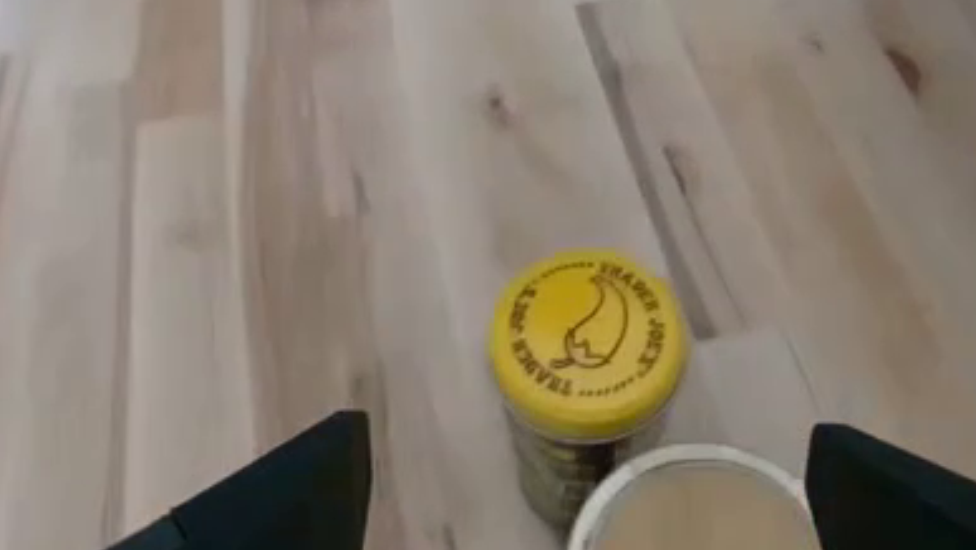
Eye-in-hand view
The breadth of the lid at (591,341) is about 0.047m.
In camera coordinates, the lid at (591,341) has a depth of 0.195m.
